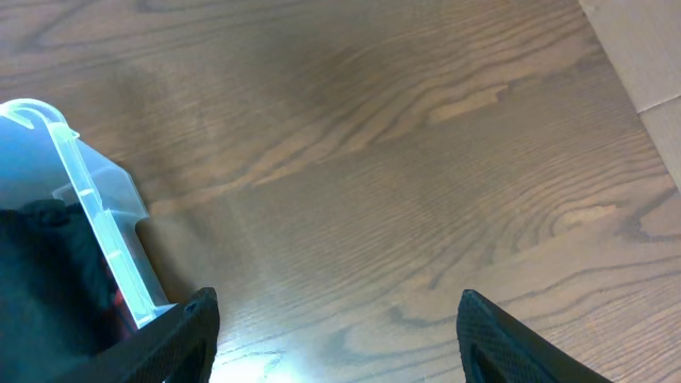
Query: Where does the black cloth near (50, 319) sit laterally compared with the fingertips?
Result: 0.218 m left.
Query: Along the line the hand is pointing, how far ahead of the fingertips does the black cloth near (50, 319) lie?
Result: About 0.122 m.
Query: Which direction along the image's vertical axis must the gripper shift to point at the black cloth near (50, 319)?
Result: Down.
